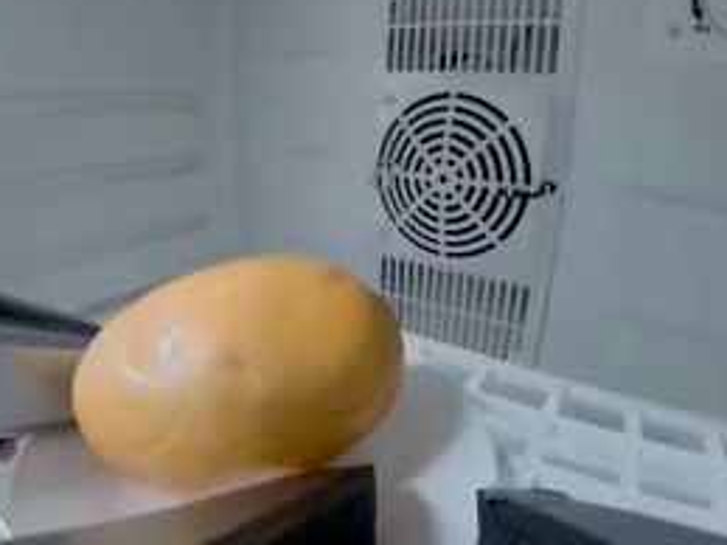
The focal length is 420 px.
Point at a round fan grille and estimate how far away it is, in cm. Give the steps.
Pixel: (453, 167)
Edges: (443, 95), (466, 256)
Apparent size = sqrt((466 - 443)^2 + (256 - 95)^2) = 163 px
Physical size: about 7.8 cm
Depth = focal length * physical size / apparent size = 420 * 7.8 / 163 = 20.1 cm
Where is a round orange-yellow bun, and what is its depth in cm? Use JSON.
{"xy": [265, 363], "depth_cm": 9.4}
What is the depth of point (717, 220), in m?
0.16
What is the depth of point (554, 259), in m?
0.20
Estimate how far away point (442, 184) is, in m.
0.20
